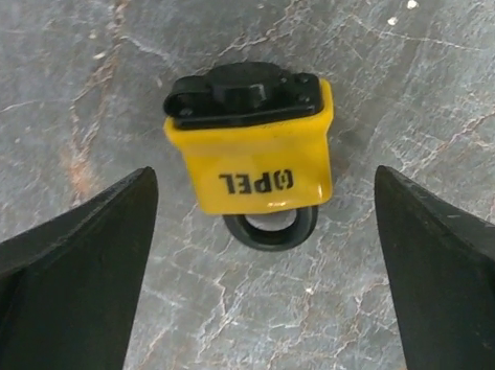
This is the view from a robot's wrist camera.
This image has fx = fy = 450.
What is the lateral distance, with direction, from the gripper tips to the little yellow padlock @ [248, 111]? Report lengths in mm.
Roughly 4 mm to the left.
How far away from the viewer does the little yellow padlock sit? Report lengths in mm.
It's 126 mm away.
